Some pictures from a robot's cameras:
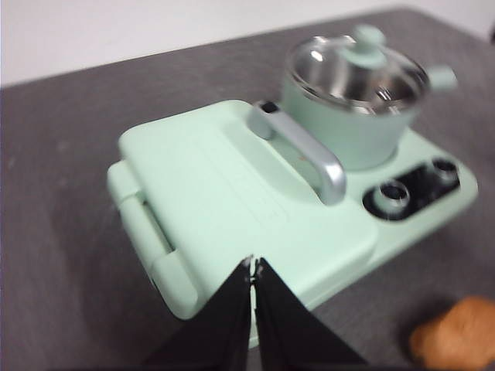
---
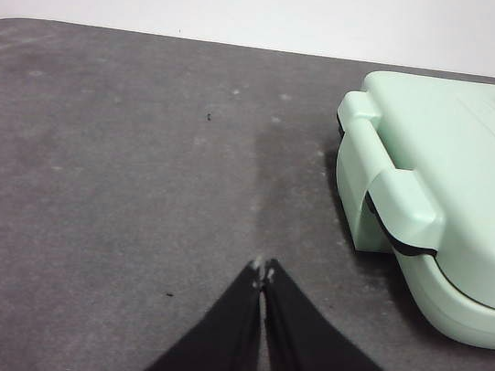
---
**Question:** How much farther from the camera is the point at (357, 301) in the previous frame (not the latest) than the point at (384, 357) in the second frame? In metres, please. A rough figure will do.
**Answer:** 0.12

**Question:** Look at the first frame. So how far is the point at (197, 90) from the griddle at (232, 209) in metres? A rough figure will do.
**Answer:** 0.36

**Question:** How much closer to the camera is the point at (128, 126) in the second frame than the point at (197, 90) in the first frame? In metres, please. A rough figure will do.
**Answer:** 0.19

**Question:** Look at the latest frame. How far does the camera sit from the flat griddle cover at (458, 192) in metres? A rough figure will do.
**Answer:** 0.23

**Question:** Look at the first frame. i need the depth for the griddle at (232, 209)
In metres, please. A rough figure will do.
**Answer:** 0.32

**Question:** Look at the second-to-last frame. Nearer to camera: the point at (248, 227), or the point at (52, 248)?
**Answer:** point at (248, 227)

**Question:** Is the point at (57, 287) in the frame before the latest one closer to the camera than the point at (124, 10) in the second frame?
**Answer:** Yep.

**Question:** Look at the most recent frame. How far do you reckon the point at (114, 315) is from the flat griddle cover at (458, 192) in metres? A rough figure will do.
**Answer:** 0.21

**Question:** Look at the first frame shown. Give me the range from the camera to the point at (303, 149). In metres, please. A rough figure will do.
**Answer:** 0.33

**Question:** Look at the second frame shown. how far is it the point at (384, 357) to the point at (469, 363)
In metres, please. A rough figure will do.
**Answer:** 0.05

